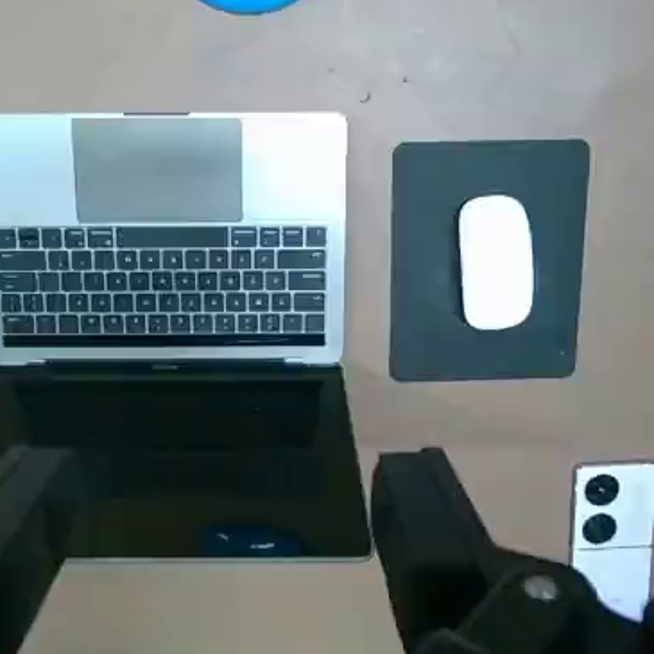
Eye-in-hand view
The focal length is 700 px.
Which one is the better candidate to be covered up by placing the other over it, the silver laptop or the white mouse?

the white mouse

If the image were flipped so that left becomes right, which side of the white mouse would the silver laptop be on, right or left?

right

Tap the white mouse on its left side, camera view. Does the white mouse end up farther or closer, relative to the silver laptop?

farther

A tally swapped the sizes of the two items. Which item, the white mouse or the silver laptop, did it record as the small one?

the silver laptop

